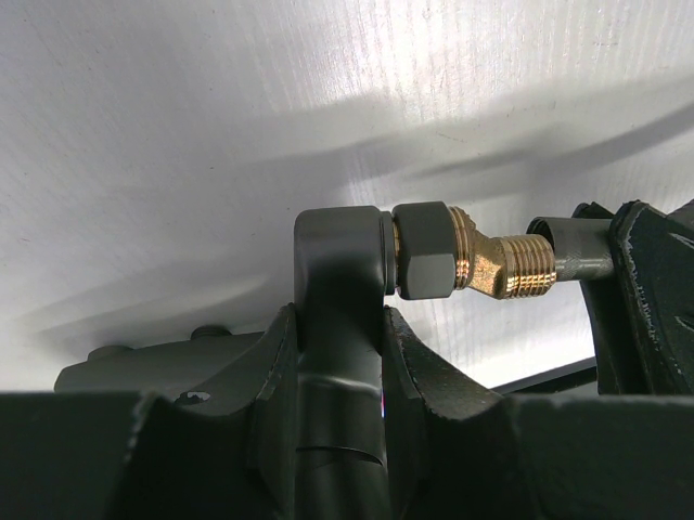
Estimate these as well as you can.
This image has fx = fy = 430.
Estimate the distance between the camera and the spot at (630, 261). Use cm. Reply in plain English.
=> Measured from the camera, the spot at (630, 261) is 12.9 centimetres away.
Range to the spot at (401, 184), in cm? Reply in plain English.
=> The depth at the spot at (401, 184) is 16.1 centimetres.
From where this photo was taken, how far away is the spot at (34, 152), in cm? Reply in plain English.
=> The distance between the lens and the spot at (34, 152) is 12.7 centimetres.
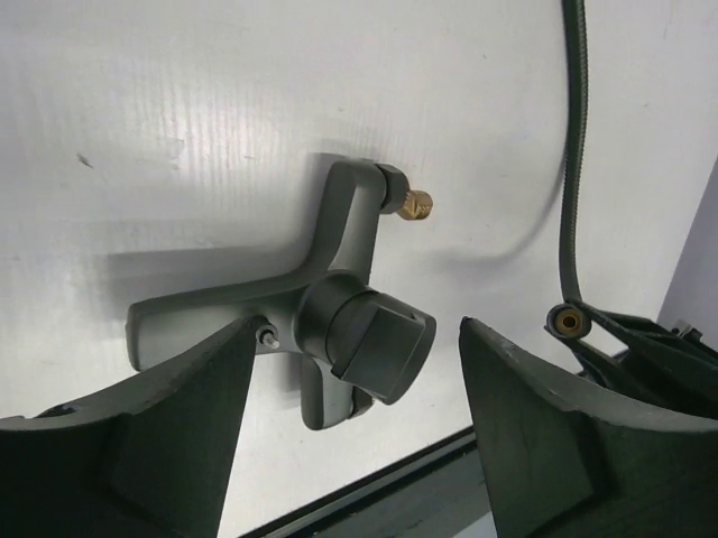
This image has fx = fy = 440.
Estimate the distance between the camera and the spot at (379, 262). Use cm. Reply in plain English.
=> Measured from the camera, the spot at (379, 262) is 31.1 centimetres away.
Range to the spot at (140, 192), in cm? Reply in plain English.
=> The depth at the spot at (140, 192) is 20.7 centimetres.
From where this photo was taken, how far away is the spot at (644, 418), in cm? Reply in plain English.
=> The distance between the lens and the spot at (644, 418) is 6.9 centimetres.
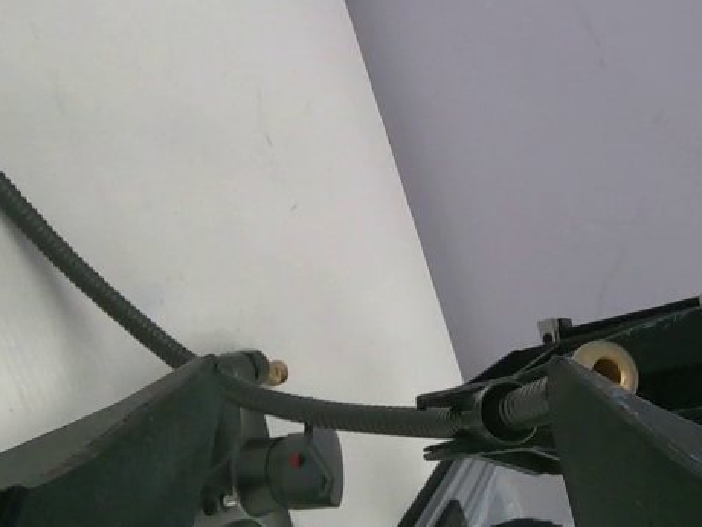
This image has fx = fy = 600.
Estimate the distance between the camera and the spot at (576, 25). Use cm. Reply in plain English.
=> Measured from the camera, the spot at (576, 25) is 75.5 centimetres away.
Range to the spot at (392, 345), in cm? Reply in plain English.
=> The depth at the spot at (392, 345) is 70.1 centimetres.
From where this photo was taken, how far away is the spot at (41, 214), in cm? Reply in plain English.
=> The distance between the lens and the spot at (41, 214) is 36.2 centimetres.
